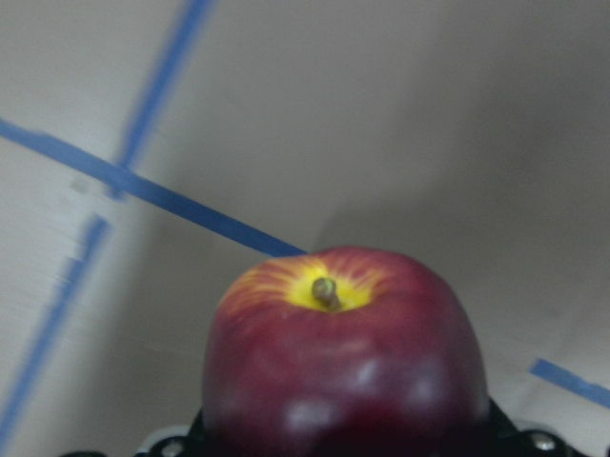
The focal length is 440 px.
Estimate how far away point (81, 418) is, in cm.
20.9
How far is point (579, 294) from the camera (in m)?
0.21
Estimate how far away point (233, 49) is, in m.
0.18
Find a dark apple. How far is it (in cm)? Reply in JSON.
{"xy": [344, 352], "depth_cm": 14.7}
